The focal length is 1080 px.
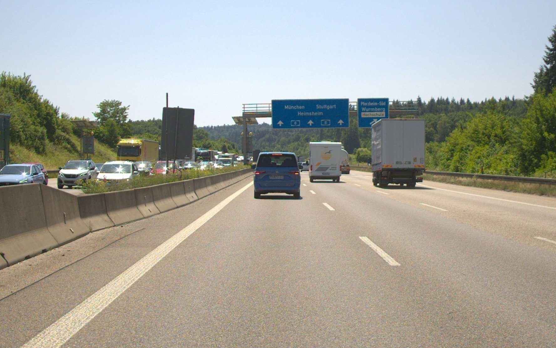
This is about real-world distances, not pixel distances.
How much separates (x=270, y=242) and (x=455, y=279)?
6483mm

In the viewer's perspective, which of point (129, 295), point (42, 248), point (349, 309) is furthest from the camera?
point (42, 248)

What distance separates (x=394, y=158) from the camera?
61041mm

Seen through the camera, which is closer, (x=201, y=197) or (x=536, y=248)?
(x=536, y=248)

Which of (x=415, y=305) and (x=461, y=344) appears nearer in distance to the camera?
(x=461, y=344)

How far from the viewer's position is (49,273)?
14696 mm

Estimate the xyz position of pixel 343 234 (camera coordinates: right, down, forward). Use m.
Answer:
(1.36, 1.26, 22.32)

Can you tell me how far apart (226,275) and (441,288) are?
297cm

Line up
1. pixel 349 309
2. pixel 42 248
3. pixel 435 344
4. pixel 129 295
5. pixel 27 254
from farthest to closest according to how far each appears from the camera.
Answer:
pixel 42 248 > pixel 27 254 > pixel 129 295 > pixel 349 309 > pixel 435 344

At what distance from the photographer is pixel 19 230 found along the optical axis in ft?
53.7

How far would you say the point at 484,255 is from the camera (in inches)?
699

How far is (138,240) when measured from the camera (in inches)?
809

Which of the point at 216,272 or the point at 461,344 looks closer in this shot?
the point at 461,344

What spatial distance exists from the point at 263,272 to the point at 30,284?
330cm

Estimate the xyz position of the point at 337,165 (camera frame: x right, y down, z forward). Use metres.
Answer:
(4.35, -0.58, 78.24)

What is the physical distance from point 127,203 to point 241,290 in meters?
13.3

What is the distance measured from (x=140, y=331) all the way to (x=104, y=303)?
1.93 metres

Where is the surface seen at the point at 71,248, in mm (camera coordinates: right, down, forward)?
(-3618, 1294, 18878)

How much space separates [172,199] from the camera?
32315mm

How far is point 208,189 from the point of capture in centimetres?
4337

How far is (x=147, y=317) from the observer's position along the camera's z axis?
10.6 meters

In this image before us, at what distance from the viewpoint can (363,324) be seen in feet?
33.5

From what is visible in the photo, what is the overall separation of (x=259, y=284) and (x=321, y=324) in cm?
333
